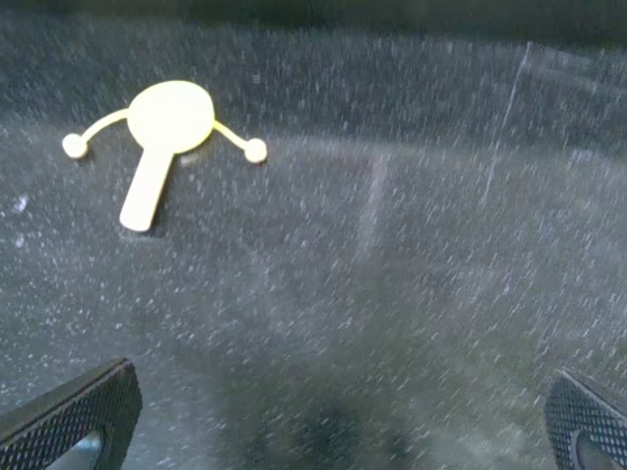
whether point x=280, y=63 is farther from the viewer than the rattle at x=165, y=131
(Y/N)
Y.

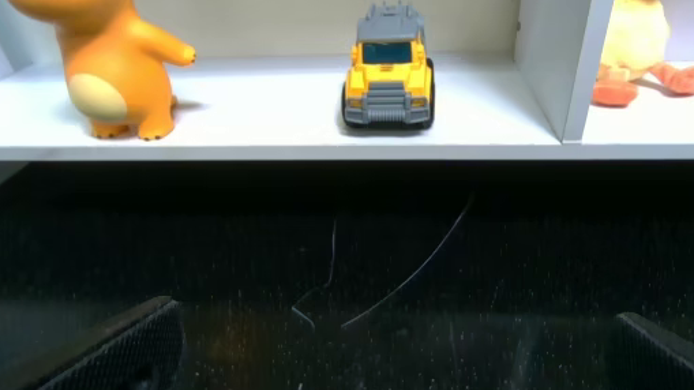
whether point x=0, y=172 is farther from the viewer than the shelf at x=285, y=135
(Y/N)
Y.

